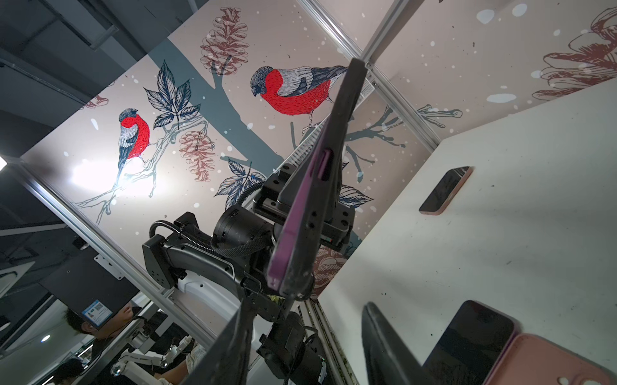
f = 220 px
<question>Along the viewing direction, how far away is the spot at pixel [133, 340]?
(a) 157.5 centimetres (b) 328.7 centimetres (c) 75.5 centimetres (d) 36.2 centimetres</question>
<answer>(c)</answer>
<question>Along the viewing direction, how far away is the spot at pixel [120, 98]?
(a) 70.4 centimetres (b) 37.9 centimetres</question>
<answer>(a)</answer>
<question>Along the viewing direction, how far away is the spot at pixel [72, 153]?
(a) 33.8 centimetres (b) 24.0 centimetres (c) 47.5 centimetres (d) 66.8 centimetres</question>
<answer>(d)</answer>
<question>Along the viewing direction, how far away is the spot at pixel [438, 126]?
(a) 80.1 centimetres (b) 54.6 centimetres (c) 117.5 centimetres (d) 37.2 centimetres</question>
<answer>(a)</answer>
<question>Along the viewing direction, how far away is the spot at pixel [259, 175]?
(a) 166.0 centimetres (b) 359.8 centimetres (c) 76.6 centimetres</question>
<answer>(c)</answer>
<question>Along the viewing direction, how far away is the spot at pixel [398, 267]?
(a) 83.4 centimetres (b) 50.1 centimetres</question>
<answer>(b)</answer>
